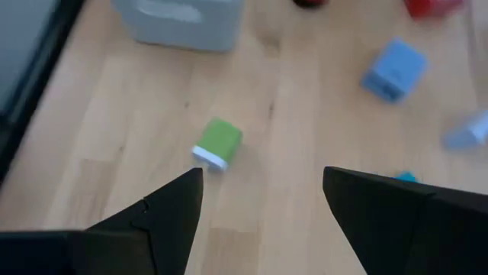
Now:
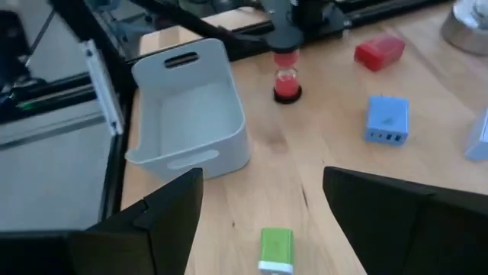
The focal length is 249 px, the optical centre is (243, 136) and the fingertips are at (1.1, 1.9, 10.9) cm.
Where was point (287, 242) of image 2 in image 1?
[232, 141]
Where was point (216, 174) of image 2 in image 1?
[190, 46]
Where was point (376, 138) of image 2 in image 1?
[372, 86]
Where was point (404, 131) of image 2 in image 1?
[403, 89]
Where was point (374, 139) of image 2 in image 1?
[369, 86]
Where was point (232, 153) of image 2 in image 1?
[216, 31]
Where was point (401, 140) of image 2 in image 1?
[395, 97]
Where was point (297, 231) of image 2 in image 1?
[248, 136]
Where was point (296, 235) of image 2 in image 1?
[245, 140]
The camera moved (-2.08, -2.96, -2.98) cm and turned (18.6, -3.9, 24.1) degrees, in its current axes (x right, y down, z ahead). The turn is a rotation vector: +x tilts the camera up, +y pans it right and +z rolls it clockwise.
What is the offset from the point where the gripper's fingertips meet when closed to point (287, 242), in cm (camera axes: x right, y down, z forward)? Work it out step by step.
Same point in image 1: (232, 141)
Lens distortion: small, but there's too little parallax to triangulate reliably
Depth by eye ≈ 23.3 cm
Right of the camera = (x - centre x) × depth / focal length = (287 - 243) × 23.3 / 249 = 4.1 cm
Down from the camera = (y - centre y) × depth / focal length = (242 - 136) × 23.3 / 249 = 9.9 cm
From the fingertips = (right, down, depth) - fingertips = (4.1, 9.9, 23.3) - (1.1, 1.9, 10.9) = (3.0, 8.0, 12.4) cm
Between the fingers? no
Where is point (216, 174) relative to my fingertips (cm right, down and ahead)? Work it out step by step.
Same point in image 1: (190, 46)
Lens distortion: small
Without the rotation = (190, 46) rotated by (-18.6, 3.9, -24.1) degrees = (195, 153)
Disparity in x = 195 - 216 = -21 px
Pixels from centre = 195 - 243 = -48 px
Depth = (focal length × move right - pixels from centre × move ahead) / disparity = (249 × (-2.08) - (-48) × (-2.98)) / (-21) = (-517.92 - 143.04) / (-21) = -660.96 / (-21) = 31.5 cm
Right of the camera = (x - centre x) × depth / focal length = (216 - 243) × 31.5 / 249 = -3.4 cm
Down from the camera = (y - centre y) × depth / focal length = (174 - 136) × 31.5 / 249 = 4.8 cm
From the fingertips = (right, down, depth) - fingertips = (-3.4, 4.8, 31.5) - (1.1, 1.9, 10.9) = (-4.5, 2.9, 20.6) cm
Between the fingers? no
